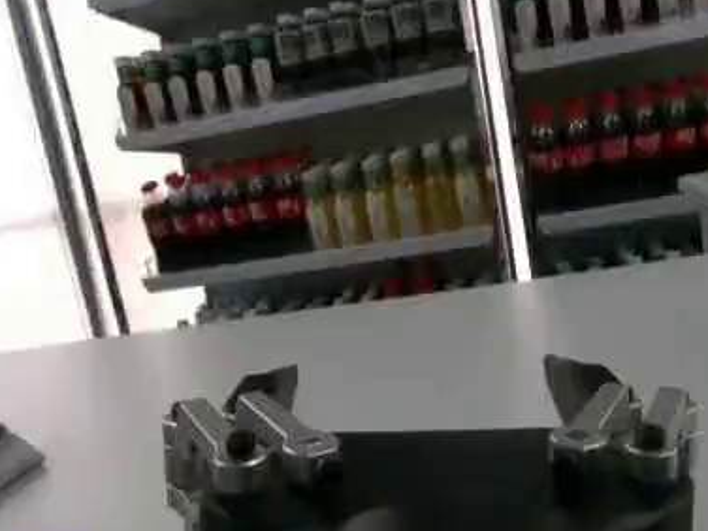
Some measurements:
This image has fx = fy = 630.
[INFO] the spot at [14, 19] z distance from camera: 227 centimeters
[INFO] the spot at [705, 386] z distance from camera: 36 centimeters
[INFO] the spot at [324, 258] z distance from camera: 149 centimeters
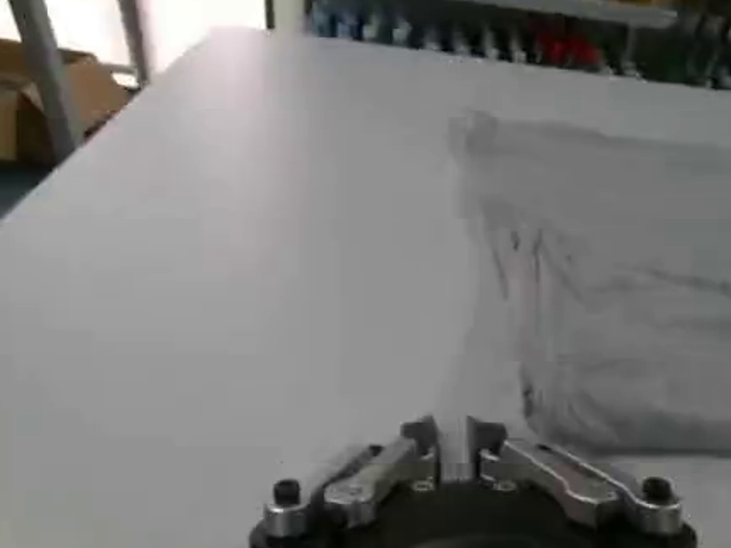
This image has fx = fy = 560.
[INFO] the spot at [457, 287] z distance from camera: 32 centimeters
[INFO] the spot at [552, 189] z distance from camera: 41 centimeters
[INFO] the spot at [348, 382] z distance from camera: 26 centimeters
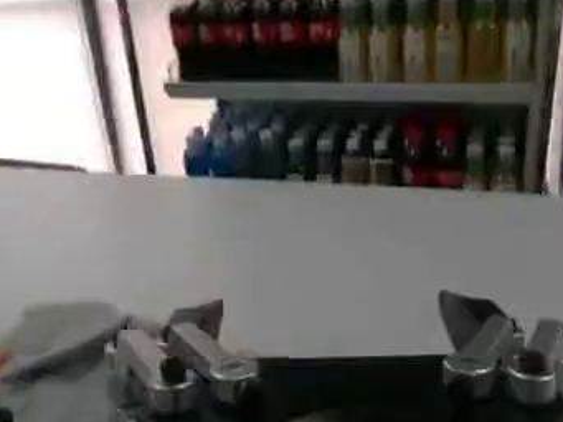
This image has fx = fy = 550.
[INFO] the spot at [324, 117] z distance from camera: 152 centimeters
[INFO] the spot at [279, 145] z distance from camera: 139 centimeters
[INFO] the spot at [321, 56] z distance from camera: 129 centimeters
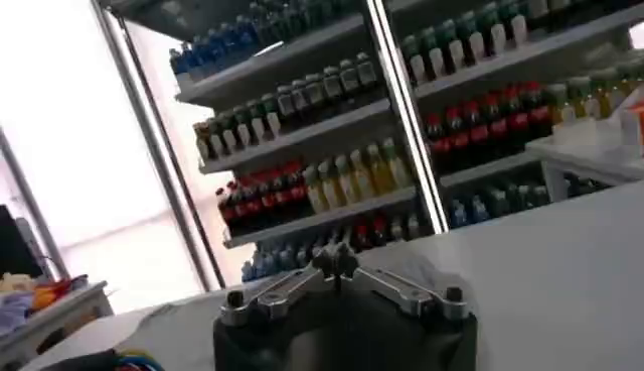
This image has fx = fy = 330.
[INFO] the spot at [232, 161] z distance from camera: 149 centimeters
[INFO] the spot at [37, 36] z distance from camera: 224 centimeters
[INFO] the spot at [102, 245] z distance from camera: 252 centimeters
